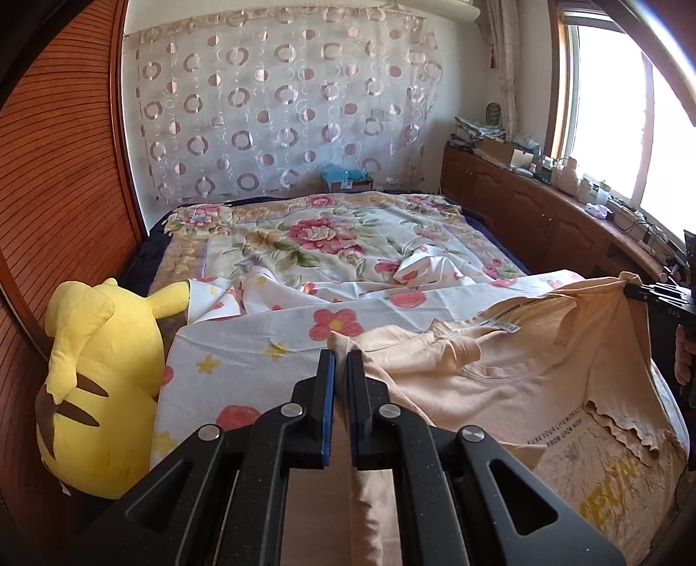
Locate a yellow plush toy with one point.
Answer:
(96, 392)

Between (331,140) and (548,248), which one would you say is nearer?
(548,248)

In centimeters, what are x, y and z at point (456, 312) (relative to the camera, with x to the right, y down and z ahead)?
(13.2, 2.3, 28.9)

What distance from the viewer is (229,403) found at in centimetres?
20.0

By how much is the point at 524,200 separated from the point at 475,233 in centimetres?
58.8

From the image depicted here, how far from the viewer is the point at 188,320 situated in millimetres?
479

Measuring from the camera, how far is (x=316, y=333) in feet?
0.87

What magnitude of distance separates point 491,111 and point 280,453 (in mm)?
2522

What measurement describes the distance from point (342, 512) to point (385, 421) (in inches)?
5.04

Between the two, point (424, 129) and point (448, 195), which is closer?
point (424, 129)

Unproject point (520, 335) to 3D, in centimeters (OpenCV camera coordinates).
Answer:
(19.6, 4.6, 24.4)

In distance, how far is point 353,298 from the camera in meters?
0.67

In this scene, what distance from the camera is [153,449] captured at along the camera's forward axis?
0.15m

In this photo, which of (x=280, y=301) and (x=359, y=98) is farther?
(x=359, y=98)

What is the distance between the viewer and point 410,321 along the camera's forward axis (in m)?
0.28

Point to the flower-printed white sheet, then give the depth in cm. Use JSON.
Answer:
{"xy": [244, 348], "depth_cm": 24.7}

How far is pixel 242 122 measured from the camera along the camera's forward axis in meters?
1.42

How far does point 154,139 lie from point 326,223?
1456 mm

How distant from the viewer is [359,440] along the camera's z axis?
6.8 centimetres

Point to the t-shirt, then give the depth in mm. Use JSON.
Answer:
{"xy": [500, 392], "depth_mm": 197}
